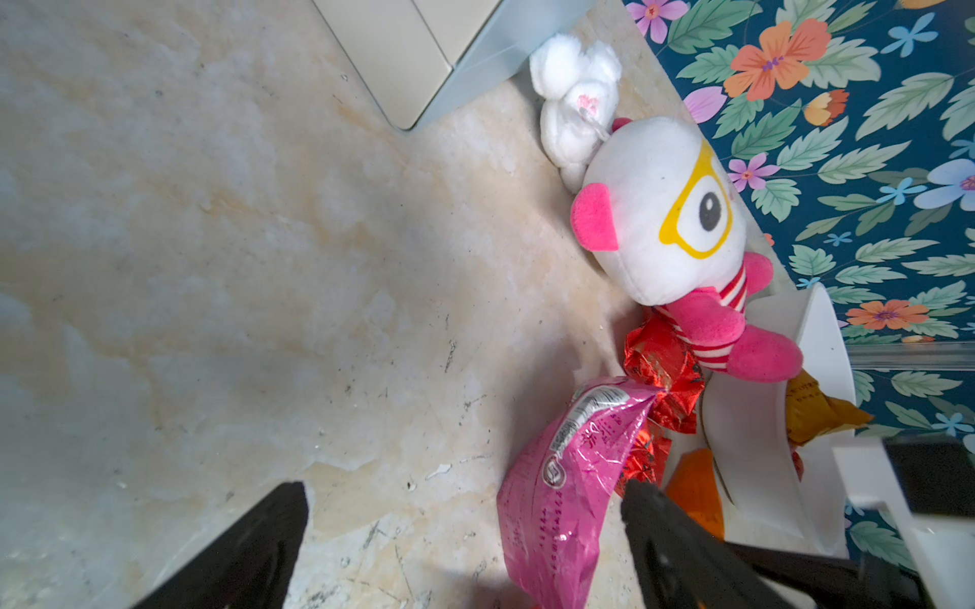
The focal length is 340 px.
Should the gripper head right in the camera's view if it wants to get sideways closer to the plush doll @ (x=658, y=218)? yes
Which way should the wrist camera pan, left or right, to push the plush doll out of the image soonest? left
